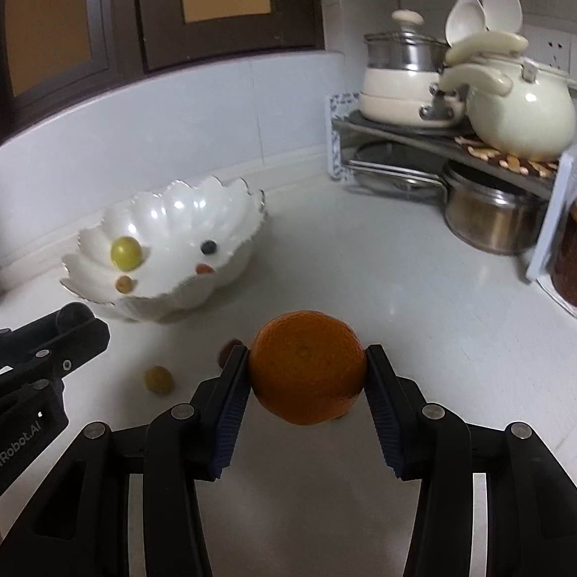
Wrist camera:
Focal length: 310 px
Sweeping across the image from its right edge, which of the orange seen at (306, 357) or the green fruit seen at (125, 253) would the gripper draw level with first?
the orange
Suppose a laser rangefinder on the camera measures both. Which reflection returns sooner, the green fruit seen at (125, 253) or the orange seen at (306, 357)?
the orange
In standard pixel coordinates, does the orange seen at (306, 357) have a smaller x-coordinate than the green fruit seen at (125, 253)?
no
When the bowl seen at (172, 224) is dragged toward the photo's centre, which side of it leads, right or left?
right
